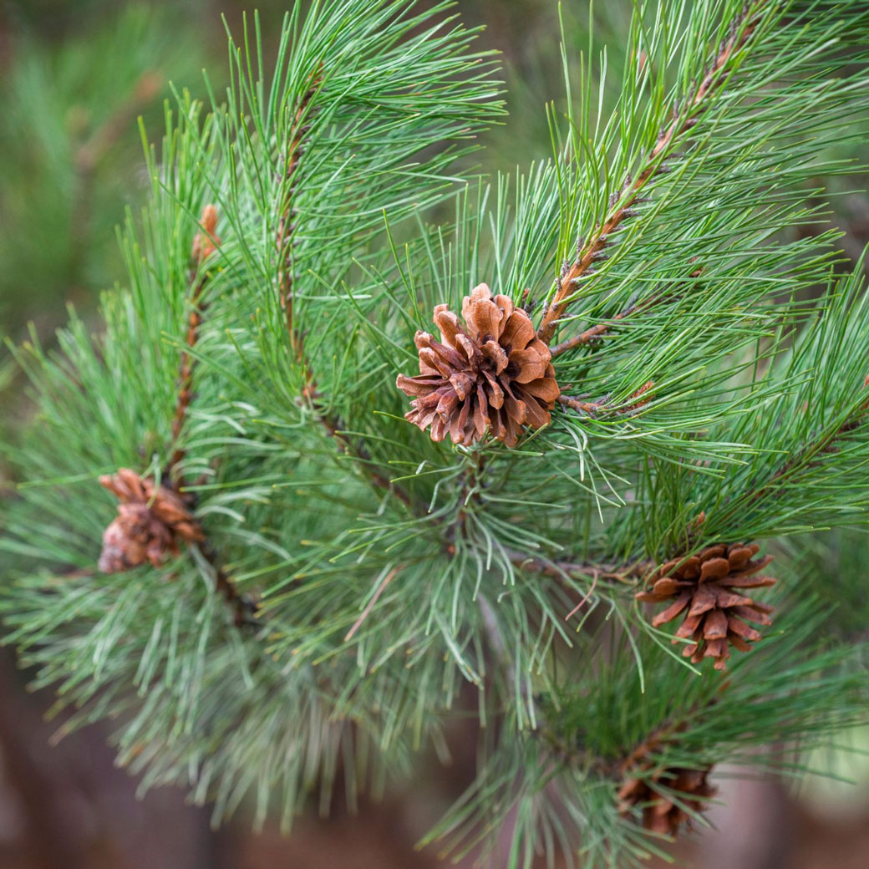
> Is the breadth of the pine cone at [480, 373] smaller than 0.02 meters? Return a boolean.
false
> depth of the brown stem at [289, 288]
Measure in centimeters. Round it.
44 centimeters from the camera.
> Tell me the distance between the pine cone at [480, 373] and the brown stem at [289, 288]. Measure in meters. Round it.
About 0.09 meters, straight-line.
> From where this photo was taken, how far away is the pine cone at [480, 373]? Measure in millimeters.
I'd estimate 378 millimeters.
